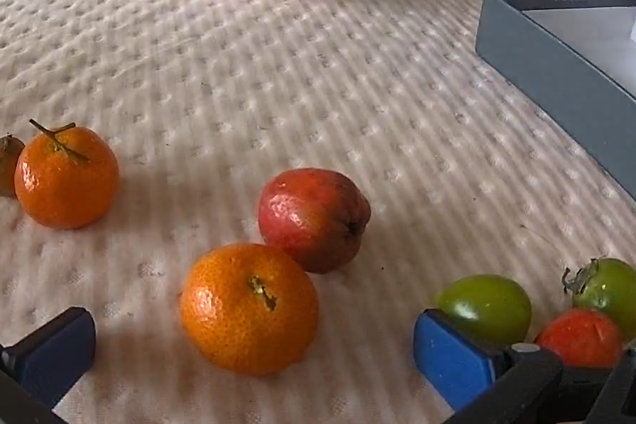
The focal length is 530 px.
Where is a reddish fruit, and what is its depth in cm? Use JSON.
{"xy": [314, 216], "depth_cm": 16.7}
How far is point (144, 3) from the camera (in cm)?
34.2
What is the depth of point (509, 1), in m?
0.274
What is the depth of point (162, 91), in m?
0.260
